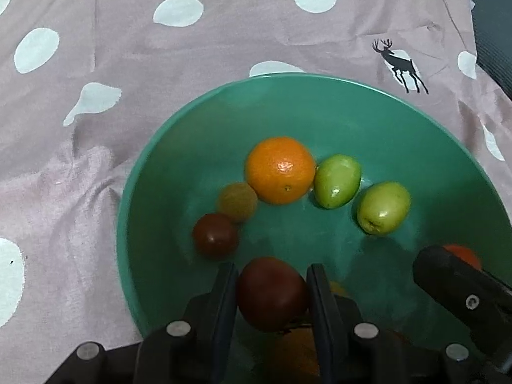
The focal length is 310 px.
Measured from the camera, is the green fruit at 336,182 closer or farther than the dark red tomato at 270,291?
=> Farther
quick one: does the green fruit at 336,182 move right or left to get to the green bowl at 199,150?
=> Left
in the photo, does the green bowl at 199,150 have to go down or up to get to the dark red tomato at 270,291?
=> Down
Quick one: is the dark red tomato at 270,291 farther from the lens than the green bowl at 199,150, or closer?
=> Closer
